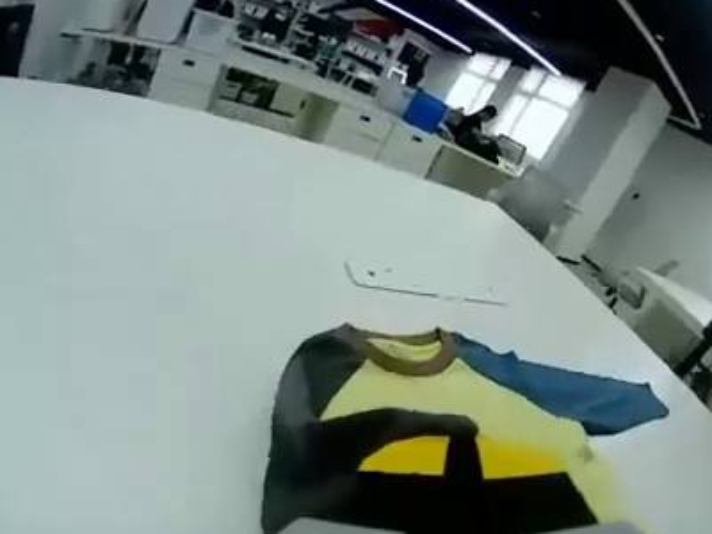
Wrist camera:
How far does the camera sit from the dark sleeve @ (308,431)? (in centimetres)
23.3cm
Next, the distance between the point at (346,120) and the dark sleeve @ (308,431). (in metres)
2.234m
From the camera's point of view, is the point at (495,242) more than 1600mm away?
no
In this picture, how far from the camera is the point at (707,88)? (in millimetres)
2232mm
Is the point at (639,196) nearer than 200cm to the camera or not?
no
